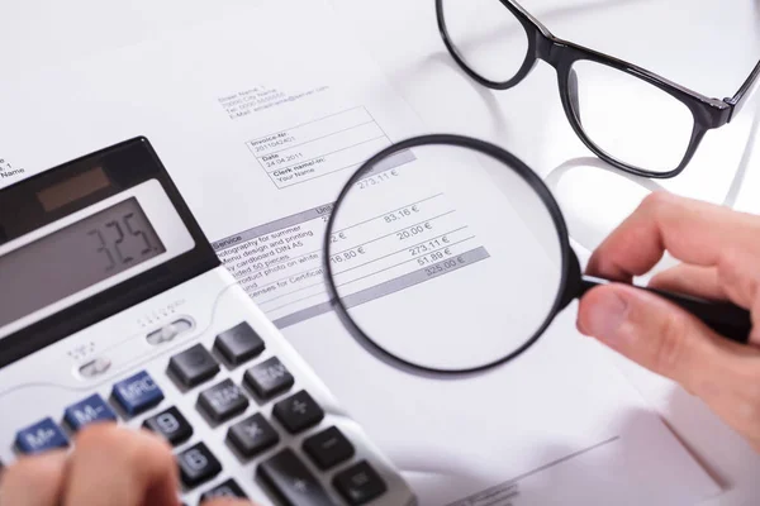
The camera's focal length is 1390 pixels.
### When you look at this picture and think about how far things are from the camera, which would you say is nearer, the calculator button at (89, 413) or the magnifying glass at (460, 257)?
The calculator button.

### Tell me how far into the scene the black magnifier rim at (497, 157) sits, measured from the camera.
42.7 cm.

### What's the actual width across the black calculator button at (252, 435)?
1.3 cm.

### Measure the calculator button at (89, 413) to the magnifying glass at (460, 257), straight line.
13.9 cm.

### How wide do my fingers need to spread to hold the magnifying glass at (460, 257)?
7.7 cm.

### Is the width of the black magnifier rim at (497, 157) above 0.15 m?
No.

